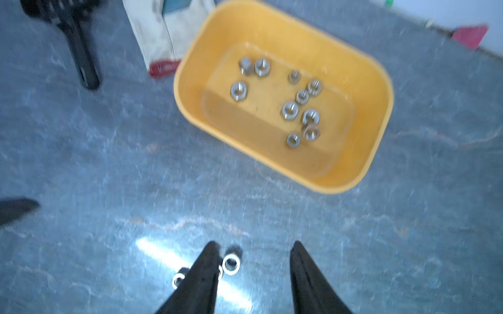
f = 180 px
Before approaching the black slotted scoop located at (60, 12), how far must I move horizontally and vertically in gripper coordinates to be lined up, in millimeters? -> Left: 304 millimeters; up: 149 millimeters.
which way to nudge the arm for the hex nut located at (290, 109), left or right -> Right.
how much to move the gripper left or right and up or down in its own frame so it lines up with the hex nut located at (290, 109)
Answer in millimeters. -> Right: 56 millimeters; up: 23 millimeters.
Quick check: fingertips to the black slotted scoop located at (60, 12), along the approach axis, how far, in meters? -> 0.273 meters.
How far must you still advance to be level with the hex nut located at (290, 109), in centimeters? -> 20.6 centimeters.
